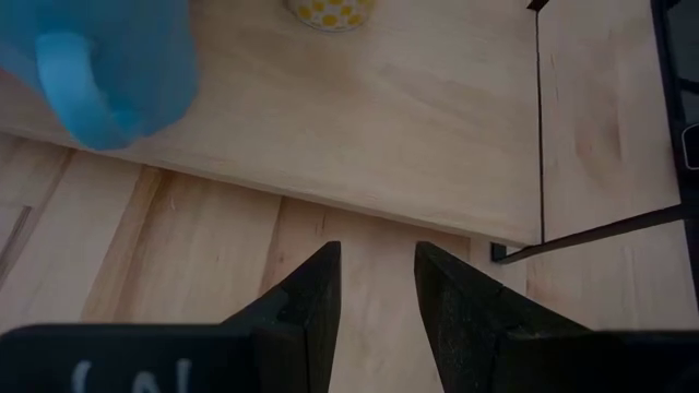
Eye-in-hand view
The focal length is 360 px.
In the image from the wrist camera, what shift lines the gripper up on the blue mug? A rough figure will do. Answer in a sentence.
You'd go 10cm left and 6cm up.

How far is the blue mug beyond where the jaws currently end, along the gripper axis? A rough figure will do. Tell me briefly.
4cm from the fingertips.

